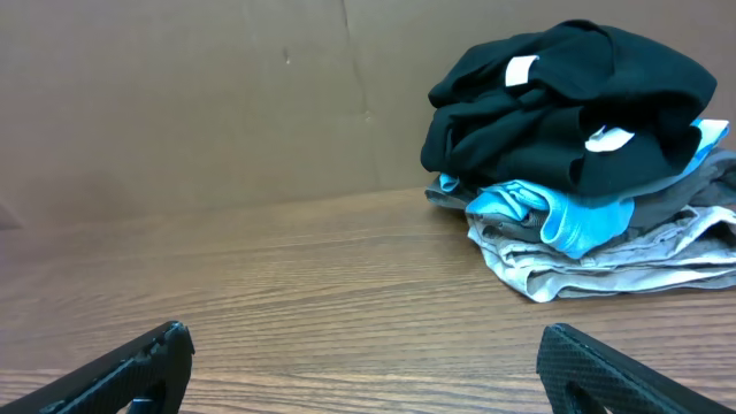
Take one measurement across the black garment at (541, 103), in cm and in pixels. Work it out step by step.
Actual span ≈ 24.9 cm
Edges: (429, 94), (694, 117)
Span in pixels = √((694 − 429)² + (117 − 94)²) = 266 px
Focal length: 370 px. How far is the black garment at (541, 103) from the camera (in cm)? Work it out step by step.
Depth = focal length × actual span ÷ span in pixels = 370 × 24.9 ÷ 266 = 34.6 cm
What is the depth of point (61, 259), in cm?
64.3
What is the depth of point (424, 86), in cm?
55.2
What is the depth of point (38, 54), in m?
0.61
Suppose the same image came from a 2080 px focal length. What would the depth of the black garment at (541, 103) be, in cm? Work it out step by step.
Depth = focal length × actual span ÷ span in pixels = 2080 × 24.9 ÷ 266 = 194.7 cm
